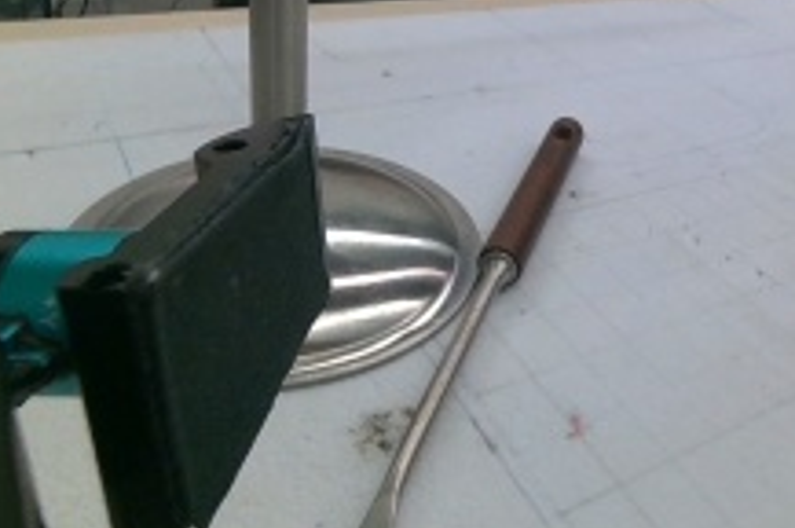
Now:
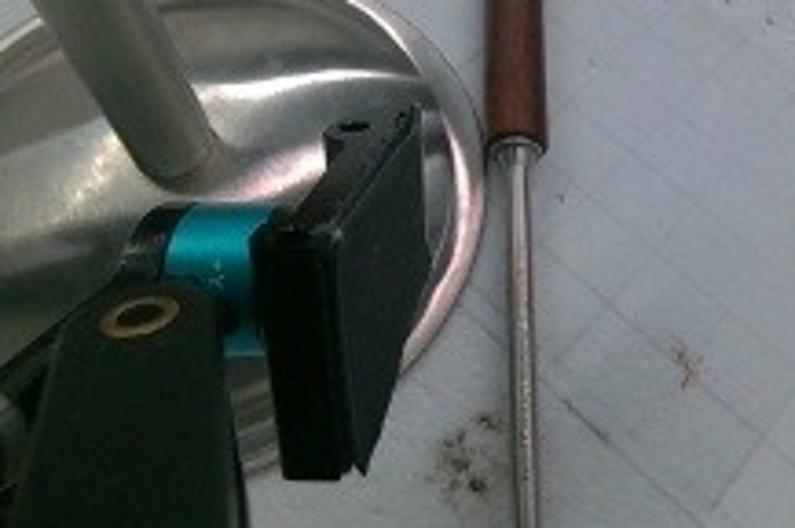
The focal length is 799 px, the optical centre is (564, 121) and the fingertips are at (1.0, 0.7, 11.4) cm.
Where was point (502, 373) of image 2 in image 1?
[432, 390]
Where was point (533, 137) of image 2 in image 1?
[513, 256]
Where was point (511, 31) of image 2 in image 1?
[523, 202]
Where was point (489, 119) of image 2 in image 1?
[485, 245]
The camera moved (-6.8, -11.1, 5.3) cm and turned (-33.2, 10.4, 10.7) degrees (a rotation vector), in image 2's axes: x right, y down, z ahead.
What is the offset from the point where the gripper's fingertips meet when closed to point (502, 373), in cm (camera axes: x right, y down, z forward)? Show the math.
Same point in image 1: (432, 390)
Lens distortion: small
Without the rotation = (432, 390) rotated by (33.2, -10.4, -10.7) degrees = (290, -50)
Shift in y = -50 - 373 = -423 px
Pixels from centre = -50 - 121 = -171 px
Depth = (focal length × move down - pixels from centre × move ahead) / shift = (799 × (-11.1) - (-171) × 5.3) / (-423) = (-8868.9 - (-906.3)) / (-423) = -7962.6 / (-423) = 18.8 cm
Right of the camera = (x - centre x) × depth / focal length = (502 - 564) × 18.8 / 799 = -1.5 cm
Down from the camera = (y - centre y) × depth / focal length = (373 - 121) × 18.8 / 799 = 5.9 cm
From the fingertips = (right, down, depth) - fingertips = (-1.5, 5.9, 18.8) - (1.0, 0.7, 11.4) = (-2.5, 5.2, 7.4) cm
Between the fingers? no
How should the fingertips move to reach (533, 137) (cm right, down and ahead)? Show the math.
Same point in image 1: (513, 256)
Lens distortion: small
Without the rotation = (513, 256) rotated by (33.2, -10.4, -10.7) degrees = (333, -206)
Shift in y = -206 - 137 = -343 px
Pixels from centre = -206 - 121 = -327 px
Depth = (focal length × move down - pixels from centre × move ahead) / shift = (799 × (-11.1) - (-327) × 5.3) / (-343) = (-8868.9 - (-1733.1)) / (-343) = -7135.8 / (-343) = 20.8 cm
Right of the camera = (x - centre x) × depth / focal length = (533 - 564) × 20.8 / 799 = -0.8 cm
Down from the camera = (y - centre y) × depth / focal length = (137 - 121) × 20.8 / 799 = 0.4 cm
From the fingertips = (right, down, depth) - fingertips = (-0.8, 0.4, 20.8) - (1.0, 0.7, 11.4) = (-1.8, -0.3, 9.4) cm
Between the fingers? no
